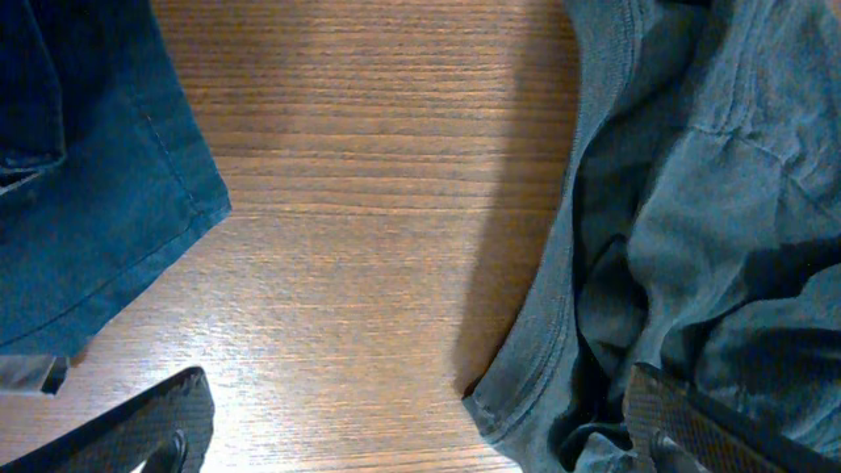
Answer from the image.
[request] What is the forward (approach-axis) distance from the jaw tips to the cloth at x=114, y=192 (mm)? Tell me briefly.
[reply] 41 mm ahead.
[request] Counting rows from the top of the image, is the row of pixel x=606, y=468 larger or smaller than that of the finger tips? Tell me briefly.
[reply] The row number is larger for pixel x=606, y=468.
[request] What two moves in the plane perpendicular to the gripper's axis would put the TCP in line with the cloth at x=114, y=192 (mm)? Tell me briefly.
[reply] 85 mm left and 31 mm up in the gripper frame.
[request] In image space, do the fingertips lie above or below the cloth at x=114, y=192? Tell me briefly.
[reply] In the photo, the fingertips are below the cloth at x=114, y=192.
